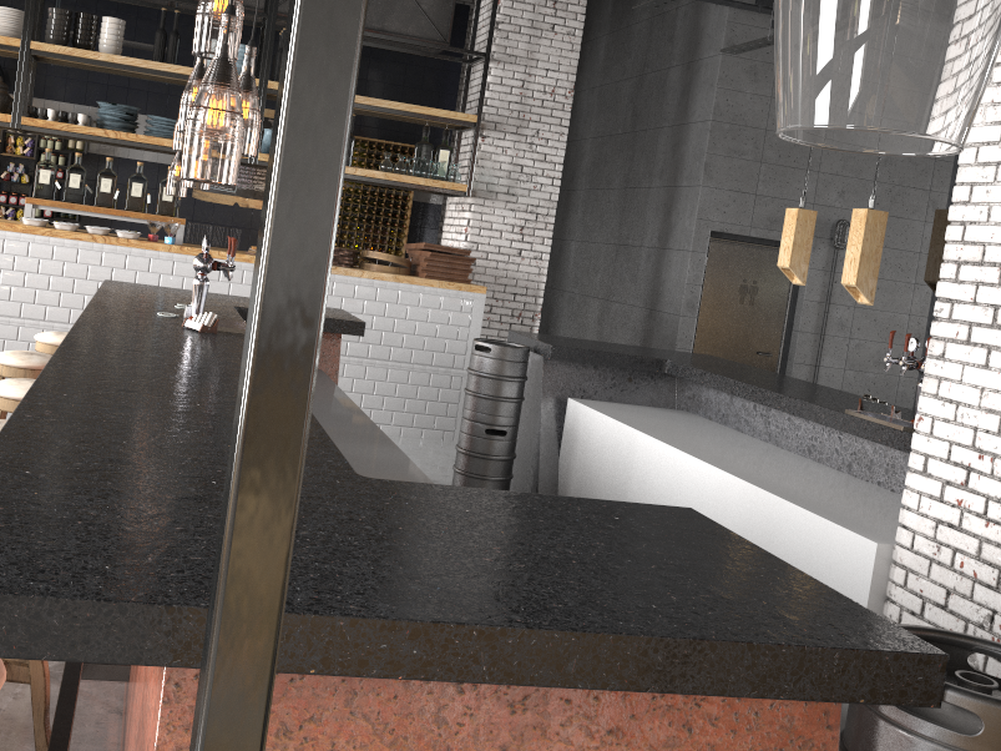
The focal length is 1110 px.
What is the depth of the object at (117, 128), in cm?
921.0
